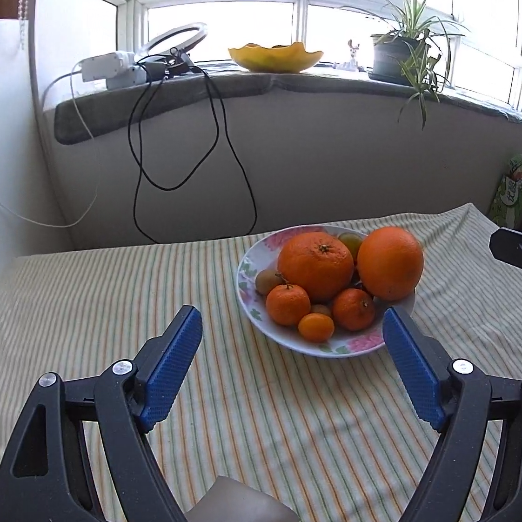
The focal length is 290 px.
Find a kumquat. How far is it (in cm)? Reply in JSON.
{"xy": [316, 326], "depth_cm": 21.8}
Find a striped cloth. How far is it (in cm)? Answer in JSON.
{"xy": [112, 296], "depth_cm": 26.8}
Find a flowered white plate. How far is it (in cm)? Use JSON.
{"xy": [252, 315], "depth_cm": 23.1}
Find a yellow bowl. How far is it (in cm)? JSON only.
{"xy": [275, 56], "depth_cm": 43.9}
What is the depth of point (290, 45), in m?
0.42
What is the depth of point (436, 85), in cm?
39.9
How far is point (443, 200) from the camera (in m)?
0.70
